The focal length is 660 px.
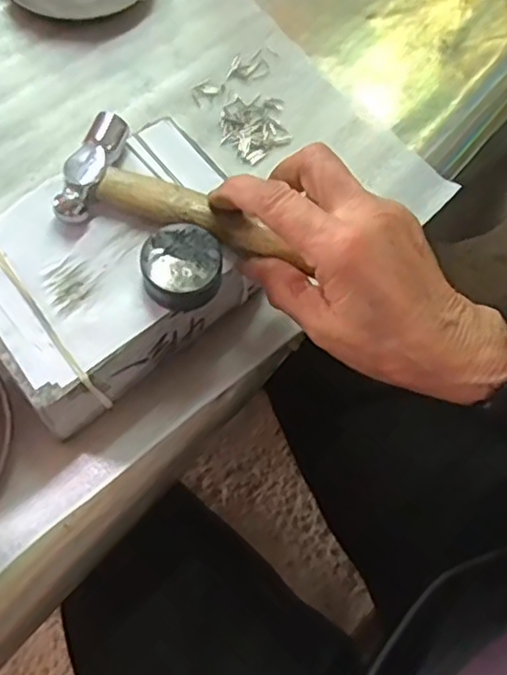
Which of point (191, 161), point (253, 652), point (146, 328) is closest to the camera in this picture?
point (146, 328)

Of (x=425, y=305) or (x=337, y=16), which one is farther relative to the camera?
(x=337, y=16)

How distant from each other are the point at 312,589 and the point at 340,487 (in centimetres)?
41.8

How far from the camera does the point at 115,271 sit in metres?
0.323

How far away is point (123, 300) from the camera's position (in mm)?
318

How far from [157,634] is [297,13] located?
1.447 ft

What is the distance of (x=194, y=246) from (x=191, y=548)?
0.757 feet

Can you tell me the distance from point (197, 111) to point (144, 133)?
94mm

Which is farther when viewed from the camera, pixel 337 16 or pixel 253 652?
pixel 337 16

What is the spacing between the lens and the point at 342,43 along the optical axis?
1.566 ft

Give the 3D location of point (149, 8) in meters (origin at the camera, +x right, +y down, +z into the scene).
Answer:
(-0.075, -0.239, 0.471)

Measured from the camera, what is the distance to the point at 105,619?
0.428 meters

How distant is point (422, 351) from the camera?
0.285 metres

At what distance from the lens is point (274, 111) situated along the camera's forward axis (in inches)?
17.47

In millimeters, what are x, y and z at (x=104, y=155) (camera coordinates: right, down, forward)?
(-74, -91, 326)

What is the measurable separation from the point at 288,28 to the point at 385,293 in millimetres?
289

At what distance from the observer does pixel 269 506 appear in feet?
2.934

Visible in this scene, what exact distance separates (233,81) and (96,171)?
16.8 centimetres

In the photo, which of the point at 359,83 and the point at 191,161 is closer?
the point at 191,161

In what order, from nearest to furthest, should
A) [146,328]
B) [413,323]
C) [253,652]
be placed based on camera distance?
[413,323] → [146,328] → [253,652]

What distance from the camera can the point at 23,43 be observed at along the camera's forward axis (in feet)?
1.470

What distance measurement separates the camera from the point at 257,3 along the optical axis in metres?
0.483

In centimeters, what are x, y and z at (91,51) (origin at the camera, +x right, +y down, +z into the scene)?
(-11.3, -19.9, 45.2)
